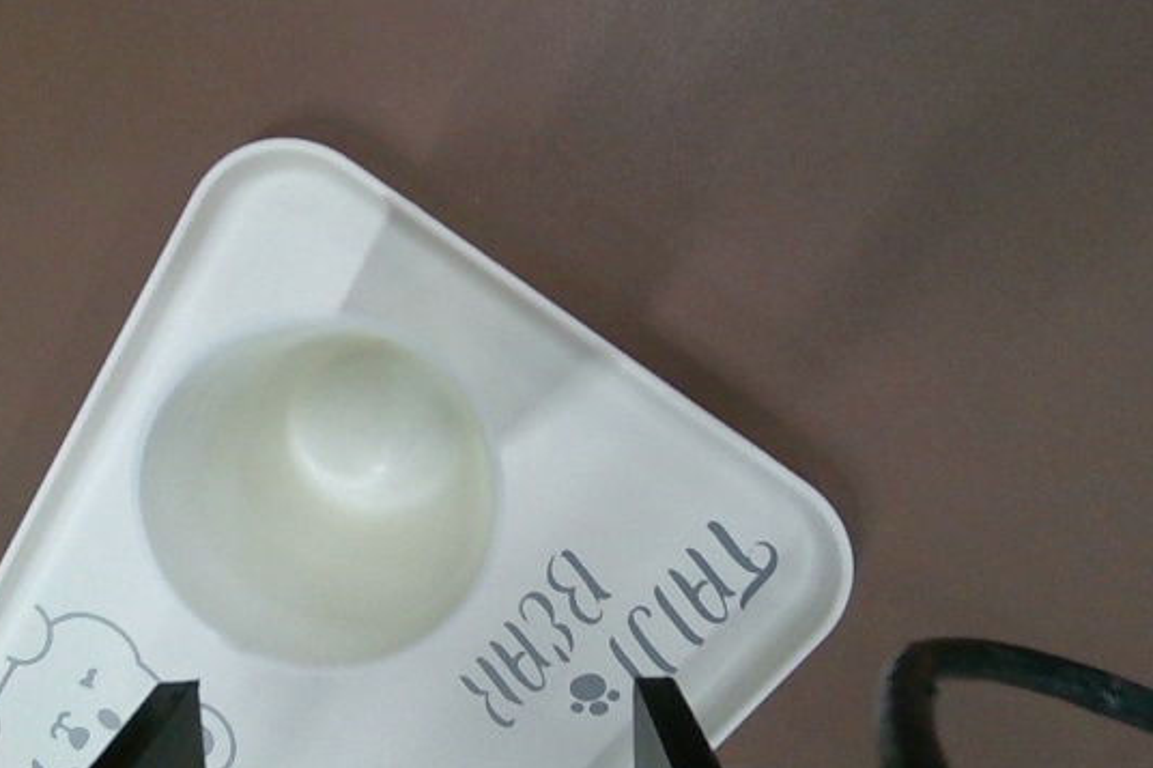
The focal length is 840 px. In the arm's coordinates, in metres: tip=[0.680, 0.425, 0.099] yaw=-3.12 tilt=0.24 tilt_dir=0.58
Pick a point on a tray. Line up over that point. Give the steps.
Tray: pixel (682, 502)
Where the gripper would land: (496, 519)
Offset right in the image ≈ 0.055 m
Offset up in the image ≈ 0.009 m
Image right, in the arm's axes = (cos(yaw), sin(yaw)) = (cos(-3.12), sin(-3.12)) = (-1.000, -0.022)
Image up, in the arm's axes = (-sin(yaw), cos(yaw)) = (0.022, -1.000)
Move = offset right · image right + offset up · image up = 0.055 · (-1.000, -0.022) + 0.009 · (0.022, -1.000) = (-0.055, -0.010) m
Target = tip + move = (0.680, 0.425) + (-0.055, -0.010) = (0.625, 0.415) m
Distance to move = √((-0.055)² + (-0.010)²) = 0.056 m
Lined up before moving (within 0.02 m)? 0.056 ≥ 0.02, so no
